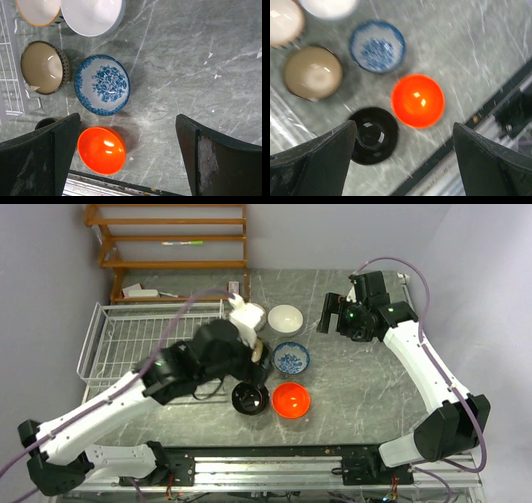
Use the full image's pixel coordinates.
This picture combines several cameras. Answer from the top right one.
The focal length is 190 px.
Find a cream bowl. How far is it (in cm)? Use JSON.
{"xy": [275, 18], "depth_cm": 40.1}
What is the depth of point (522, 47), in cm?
53.5
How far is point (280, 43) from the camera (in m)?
0.372
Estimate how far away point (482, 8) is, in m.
0.534
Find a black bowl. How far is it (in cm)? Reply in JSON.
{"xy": [374, 134], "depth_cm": 41.0}
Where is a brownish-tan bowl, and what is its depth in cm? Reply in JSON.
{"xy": [312, 72], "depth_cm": 41.1}
